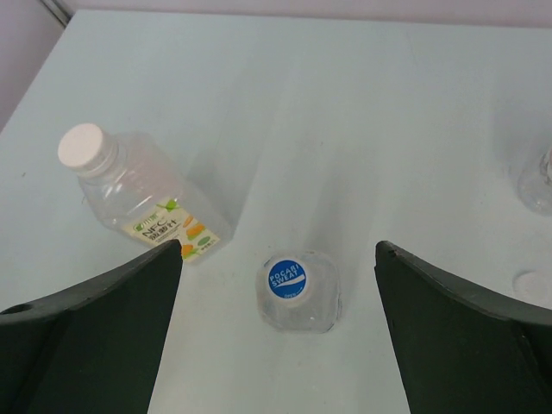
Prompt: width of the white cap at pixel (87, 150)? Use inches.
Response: 1.7 inches

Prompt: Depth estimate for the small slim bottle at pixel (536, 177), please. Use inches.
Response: 15.5 inches

